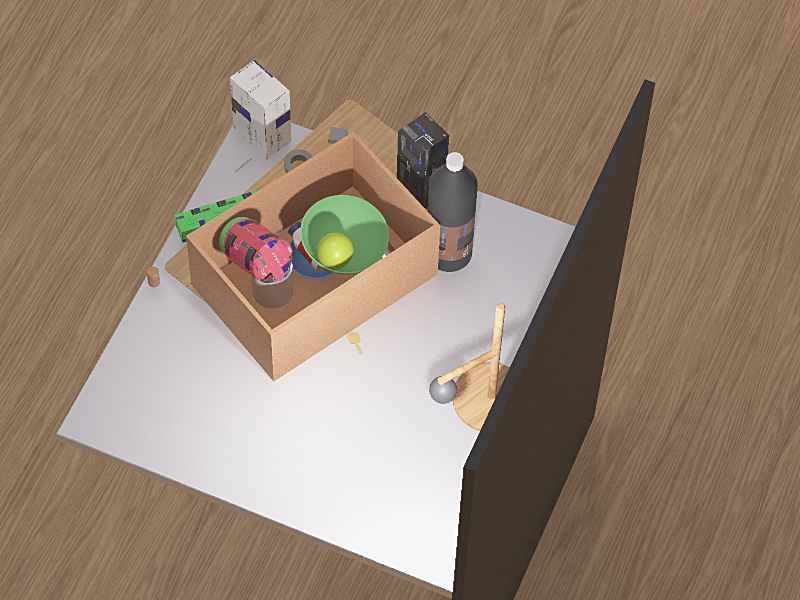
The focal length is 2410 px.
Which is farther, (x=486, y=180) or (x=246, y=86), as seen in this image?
(x=486, y=180)

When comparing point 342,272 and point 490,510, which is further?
point 342,272

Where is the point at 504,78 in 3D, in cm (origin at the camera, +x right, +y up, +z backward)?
(24.4, 51.8, -563.0)

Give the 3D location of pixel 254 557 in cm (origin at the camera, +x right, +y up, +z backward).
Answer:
(-30.2, -53.4, -499.1)

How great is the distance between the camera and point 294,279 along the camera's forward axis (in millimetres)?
4497

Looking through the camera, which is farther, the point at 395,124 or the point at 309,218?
the point at 395,124

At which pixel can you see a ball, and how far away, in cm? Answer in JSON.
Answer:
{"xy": [443, 391], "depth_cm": 416.5}

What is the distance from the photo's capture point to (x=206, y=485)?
168.53 inches

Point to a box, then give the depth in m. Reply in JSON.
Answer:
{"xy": [261, 109], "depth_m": 4.510}

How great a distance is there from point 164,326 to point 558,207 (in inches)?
51.33

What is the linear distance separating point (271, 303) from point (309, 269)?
0.356ft

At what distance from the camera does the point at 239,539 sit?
5.012 metres

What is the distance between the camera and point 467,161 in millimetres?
5509

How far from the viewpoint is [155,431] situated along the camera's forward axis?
4.334 m

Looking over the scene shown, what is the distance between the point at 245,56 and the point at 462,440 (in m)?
1.623

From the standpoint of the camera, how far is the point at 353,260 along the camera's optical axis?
443.5 cm

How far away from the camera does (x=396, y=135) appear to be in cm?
467.2

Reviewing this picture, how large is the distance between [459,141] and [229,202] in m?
1.110

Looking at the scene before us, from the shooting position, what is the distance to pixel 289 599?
494.4 centimetres
